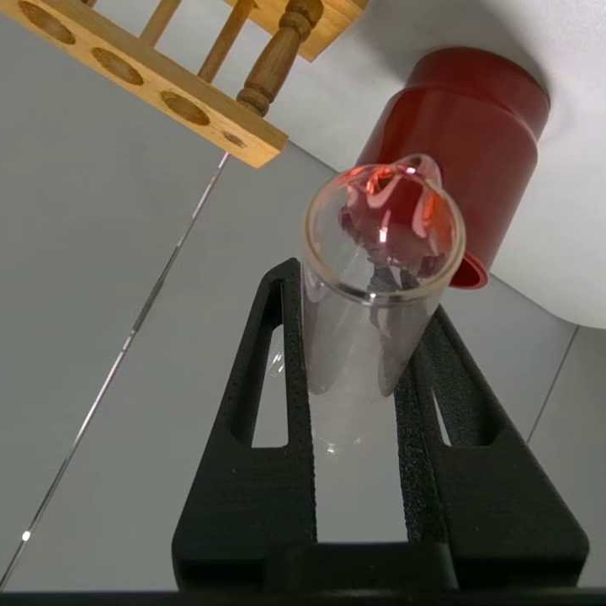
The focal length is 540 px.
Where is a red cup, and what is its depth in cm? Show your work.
Position in the image: (463, 116)
Edge pixels: (374, 128), (523, 190)
Apparent size = sqrt((523 - 374)^2 + (190 - 128)^2) = 161 px
Real size ≈ 7.6 cm
Distance from the camera = focal length * real size / apparent size = 540 * 7.6 / 161 = 25.5 cm
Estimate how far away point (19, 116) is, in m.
0.39
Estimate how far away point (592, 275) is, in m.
0.43
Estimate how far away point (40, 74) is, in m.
0.39
